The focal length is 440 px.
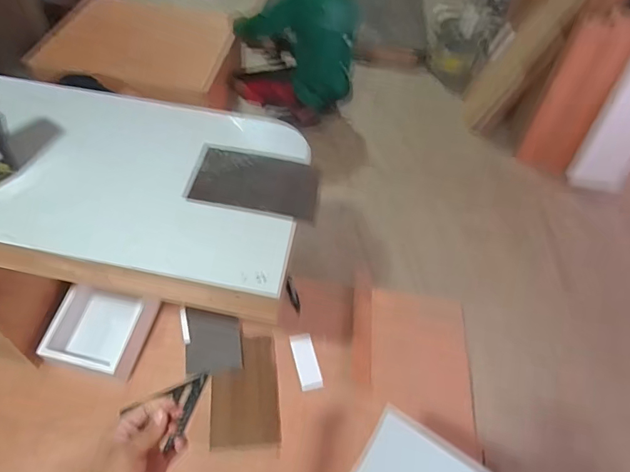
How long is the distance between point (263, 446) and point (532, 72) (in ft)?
7.843

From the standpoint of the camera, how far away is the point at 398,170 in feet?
8.456

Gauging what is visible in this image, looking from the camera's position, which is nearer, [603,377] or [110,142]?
[110,142]

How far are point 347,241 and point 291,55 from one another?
3.889 feet

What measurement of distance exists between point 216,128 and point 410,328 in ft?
3.328

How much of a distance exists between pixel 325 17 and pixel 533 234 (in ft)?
4.935

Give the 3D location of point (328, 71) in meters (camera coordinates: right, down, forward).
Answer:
(0.071, -0.907, 2.416)

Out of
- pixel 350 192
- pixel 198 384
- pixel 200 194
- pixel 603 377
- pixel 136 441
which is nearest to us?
pixel 136 441

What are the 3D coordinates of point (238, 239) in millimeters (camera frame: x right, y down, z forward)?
(-232, 8, 1302)

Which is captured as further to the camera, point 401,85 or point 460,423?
point 401,85

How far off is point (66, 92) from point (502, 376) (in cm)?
182.8

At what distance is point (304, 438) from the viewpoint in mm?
1397

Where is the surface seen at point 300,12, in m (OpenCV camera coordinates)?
(-0.081, -1.203, 2.337)

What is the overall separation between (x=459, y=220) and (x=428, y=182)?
28.3 centimetres

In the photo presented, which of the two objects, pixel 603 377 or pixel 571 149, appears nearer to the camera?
pixel 603 377

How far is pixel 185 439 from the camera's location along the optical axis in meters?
1.364

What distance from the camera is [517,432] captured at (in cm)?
176.9

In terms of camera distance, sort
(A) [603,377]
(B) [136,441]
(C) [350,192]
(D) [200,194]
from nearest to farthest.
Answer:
(B) [136,441] → (D) [200,194] → (A) [603,377] → (C) [350,192]

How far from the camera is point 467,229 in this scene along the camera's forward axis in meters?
2.332

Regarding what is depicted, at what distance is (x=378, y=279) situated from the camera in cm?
193.1

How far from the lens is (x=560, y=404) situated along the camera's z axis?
173.9cm

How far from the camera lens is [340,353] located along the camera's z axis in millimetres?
1587

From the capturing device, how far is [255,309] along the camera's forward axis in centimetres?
161.9
